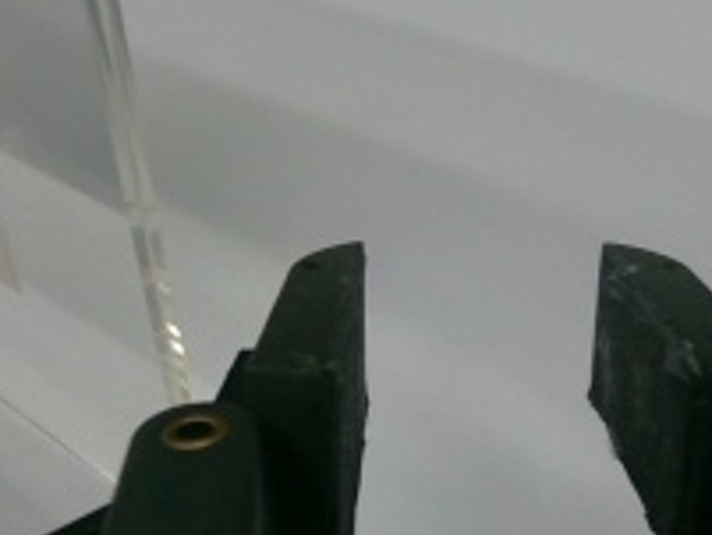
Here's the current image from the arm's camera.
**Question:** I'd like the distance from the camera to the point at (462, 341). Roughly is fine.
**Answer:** 23 centimeters

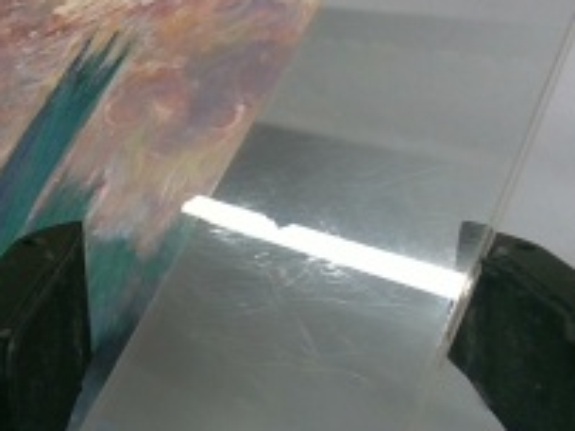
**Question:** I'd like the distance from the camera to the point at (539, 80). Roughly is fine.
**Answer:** 17 centimeters

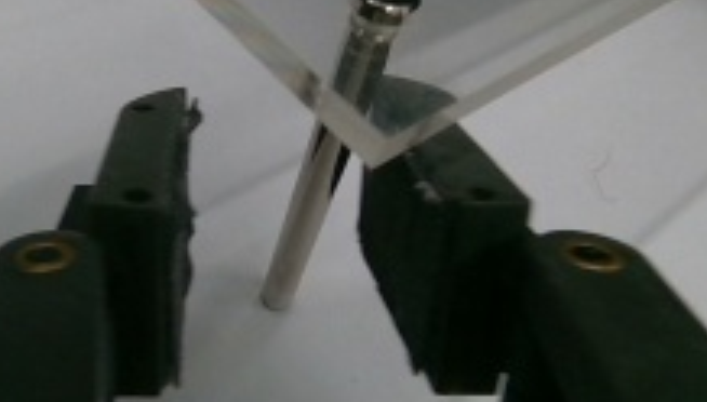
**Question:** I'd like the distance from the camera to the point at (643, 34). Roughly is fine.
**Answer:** 22 centimeters

